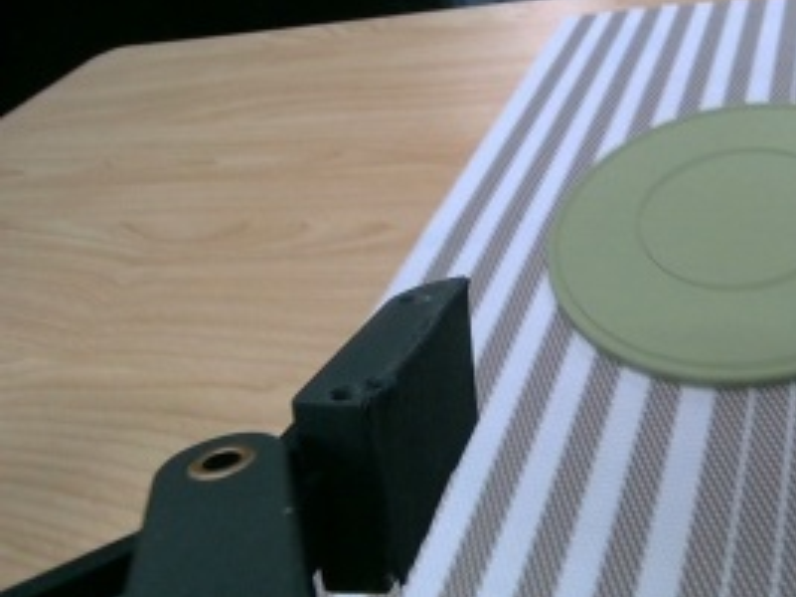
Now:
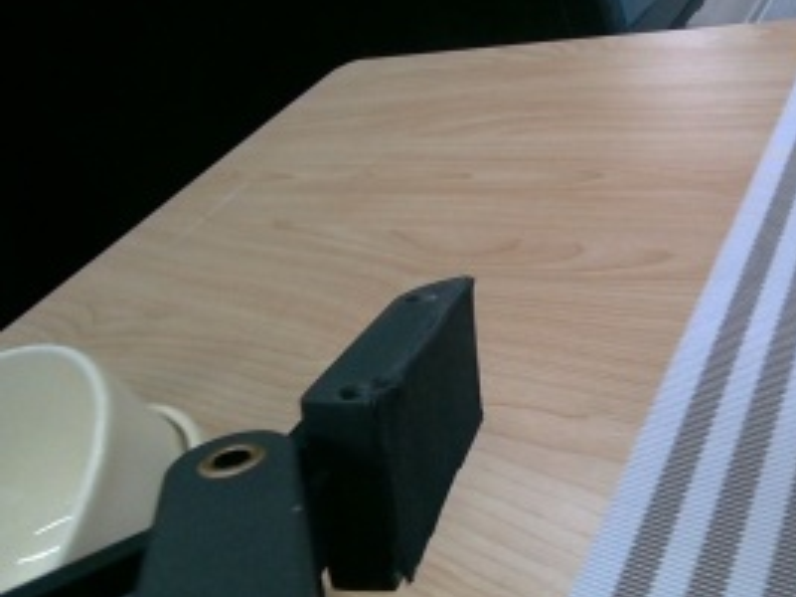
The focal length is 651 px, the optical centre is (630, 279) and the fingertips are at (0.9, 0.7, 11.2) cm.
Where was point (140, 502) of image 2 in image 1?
out of view
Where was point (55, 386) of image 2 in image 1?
out of view
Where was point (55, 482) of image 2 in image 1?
out of view
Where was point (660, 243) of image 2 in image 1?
[381, 215]
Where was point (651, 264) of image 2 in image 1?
[368, 236]
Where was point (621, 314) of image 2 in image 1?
[329, 287]
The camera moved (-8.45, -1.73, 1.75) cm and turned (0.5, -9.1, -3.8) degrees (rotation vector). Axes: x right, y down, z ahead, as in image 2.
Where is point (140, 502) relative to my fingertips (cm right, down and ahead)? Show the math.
Match in image 1: out of view, so can't triangulate
Depth ~ 14.7 cm
Right of the camera ~ -11.2 cm
Down from the camera ~ 5.1 cm
Offset = (right, down, depth) - fingertips = (-11.2, 5.1, 14.7) - (0.9, 0.7, 11.2) = (-12.1, 4.4, 3.5) cm
Between the fingers? no
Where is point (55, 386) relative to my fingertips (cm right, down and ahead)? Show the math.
Match in image 1: out of view, so can't triangulate
Depth ~ 17.5 cm
Right of the camera ~ -15.7 cm
Down from the camera ~ 2.9 cm
Offset = (right, down, depth) - fingertips = (-15.7, 2.9, 17.5) - (0.9, 0.7, 11.2) = (-16.6, 2.2, 6.3) cm
Between the fingers? no
